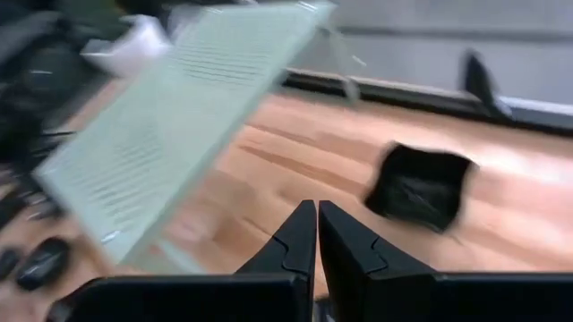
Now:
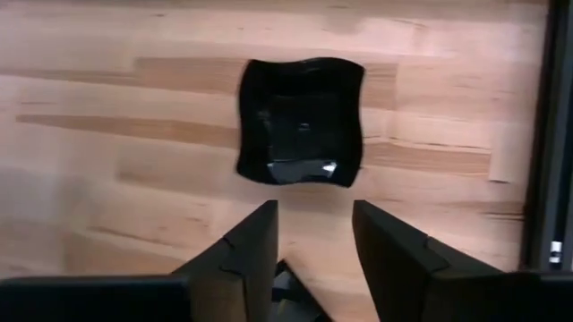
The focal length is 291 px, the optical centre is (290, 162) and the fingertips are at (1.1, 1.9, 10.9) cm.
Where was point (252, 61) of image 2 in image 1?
[399, 145]
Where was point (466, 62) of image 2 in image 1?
out of view
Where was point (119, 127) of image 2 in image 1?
[293, 165]
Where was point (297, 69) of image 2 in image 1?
[425, 159]
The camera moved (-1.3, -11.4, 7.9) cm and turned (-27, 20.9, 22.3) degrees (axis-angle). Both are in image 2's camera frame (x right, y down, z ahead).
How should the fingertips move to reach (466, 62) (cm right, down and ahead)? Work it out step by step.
Same point in image 1: out of view, so can't triangulate
Depth by eye: about 21.8 cm
Right of the camera: about 13.3 cm
Down from the camera: about -7.6 cm
From the fingertips = (right, down, depth) - fingertips = (13.3, -7.6, 21.8) - (1.1, 1.9, 10.9) = (12.2, -9.5, 10.9) cm
Is that point where the fingertips would close? no
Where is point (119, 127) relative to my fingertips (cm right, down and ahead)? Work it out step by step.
Same point in image 1: (293, 165)
Lens distortion: small
Corrected for the turn = (293, 165) rotated by (27, -20.9, -22.3) degrees = (147, 37)
Parallax in y = 37 - 127 = -90 px
Pixels from centre = 37 - 162 = -125 px
Depth = (focal length * move down - pixels from centre * move ahead) / parallax = (291 * (-11.4) - (-125) * 7.9) / (-90) = (-3317.4 - (-987.5)) / (-90) = -2329.9 / (-90) = 25.9 cm
Right of the camera: about -15.4 cm
Down from the camera: about -3.2 cm
From the fingertips = (right, down, depth) - fingertips = (-15.4, -3.2, 25.9) - (1.1, 1.9, 10.9) = (-16.5, -5.1, 15.0) cm
Is that point where the fingertips would close? no
